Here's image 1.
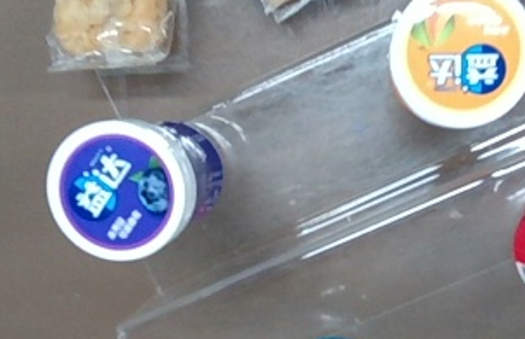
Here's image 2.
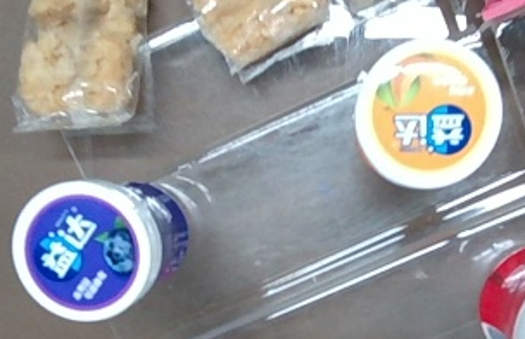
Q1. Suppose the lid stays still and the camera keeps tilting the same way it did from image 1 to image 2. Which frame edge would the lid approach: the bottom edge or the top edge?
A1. The bottom edge.

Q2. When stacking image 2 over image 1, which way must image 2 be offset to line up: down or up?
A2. Up.

